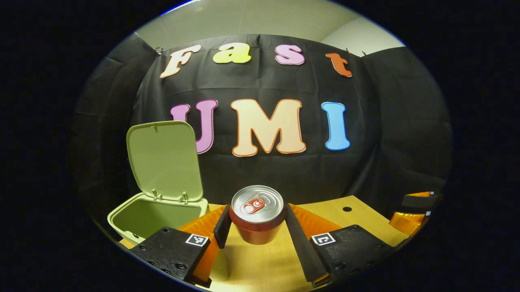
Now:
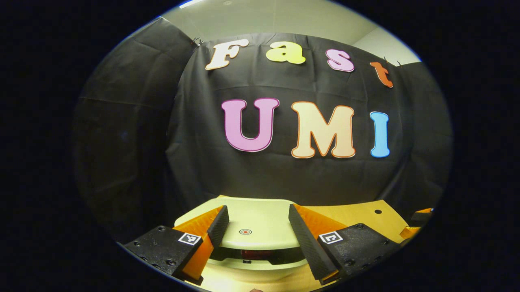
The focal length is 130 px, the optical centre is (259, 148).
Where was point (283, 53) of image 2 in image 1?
[230, 54]
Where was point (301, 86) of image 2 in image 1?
[244, 85]
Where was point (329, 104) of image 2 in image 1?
[272, 99]
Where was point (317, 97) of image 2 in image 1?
[259, 93]
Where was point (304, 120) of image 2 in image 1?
[243, 117]
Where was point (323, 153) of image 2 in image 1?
[267, 150]
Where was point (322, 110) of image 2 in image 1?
[263, 106]
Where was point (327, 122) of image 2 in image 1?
[269, 117]
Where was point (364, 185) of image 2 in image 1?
[325, 180]
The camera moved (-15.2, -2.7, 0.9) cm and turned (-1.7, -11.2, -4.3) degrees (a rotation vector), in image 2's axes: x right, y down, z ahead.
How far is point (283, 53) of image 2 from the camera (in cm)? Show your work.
In image 1: (230, 54)
Lens distortion: too large to triangulate
Depth ≈ 54.2 cm
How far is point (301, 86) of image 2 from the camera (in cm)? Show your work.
In image 1: (244, 85)
Lens distortion: too large to triangulate
Depth ≈ 55.3 cm
